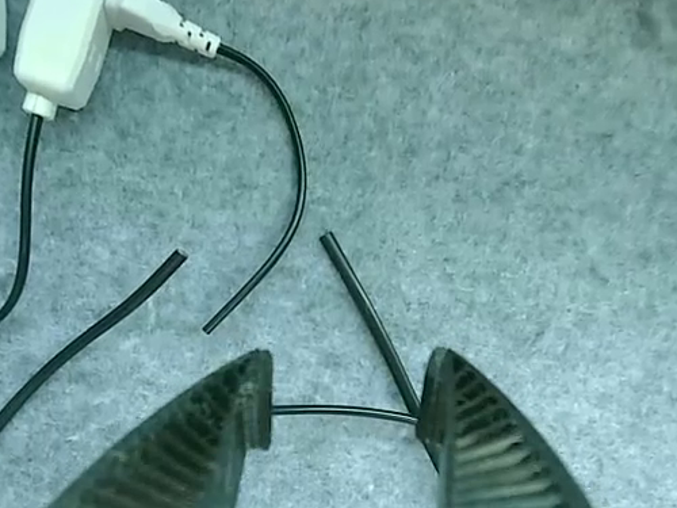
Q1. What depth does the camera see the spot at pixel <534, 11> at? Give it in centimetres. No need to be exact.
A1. approx. 23 cm

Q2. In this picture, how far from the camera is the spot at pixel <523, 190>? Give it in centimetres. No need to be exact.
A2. approx. 24 cm

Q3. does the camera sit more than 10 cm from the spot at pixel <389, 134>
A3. yes

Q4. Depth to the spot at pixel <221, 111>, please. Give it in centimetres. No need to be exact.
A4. approx. 23 cm

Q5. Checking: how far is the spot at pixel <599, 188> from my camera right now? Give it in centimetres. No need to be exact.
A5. approx. 24 cm

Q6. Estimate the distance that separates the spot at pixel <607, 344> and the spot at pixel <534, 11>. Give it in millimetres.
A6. approx. 130 mm

